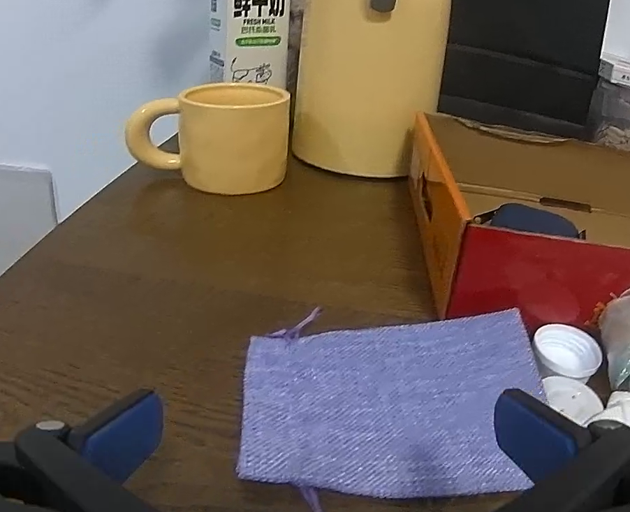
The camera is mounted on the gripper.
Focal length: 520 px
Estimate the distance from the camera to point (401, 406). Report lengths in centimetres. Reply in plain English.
From where the picture was taken, point (401, 406) is about 22.9 cm away.

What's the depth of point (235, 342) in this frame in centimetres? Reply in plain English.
The z-distance from the camera to point (235, 342) is 27.0 cm.

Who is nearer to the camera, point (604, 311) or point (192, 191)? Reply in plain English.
In the depth comparison of point (604, 311) and point (192, 191), the closer one is point (604, 311).

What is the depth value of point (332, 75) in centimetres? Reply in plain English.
As far as I can tell, point (332, 75) is 44.4 cm from the camera.

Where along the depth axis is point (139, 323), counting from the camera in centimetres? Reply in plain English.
Point (139, 323) is at a depth of 27.7 cm.

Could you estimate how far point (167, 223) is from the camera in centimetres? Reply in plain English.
The estimated depth of point (167, 223) from the camera is 38.0 cm.

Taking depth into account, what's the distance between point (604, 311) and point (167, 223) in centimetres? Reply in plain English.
As the crow flies, point (604, 311) to point (167, 223) is 30.3 cm.

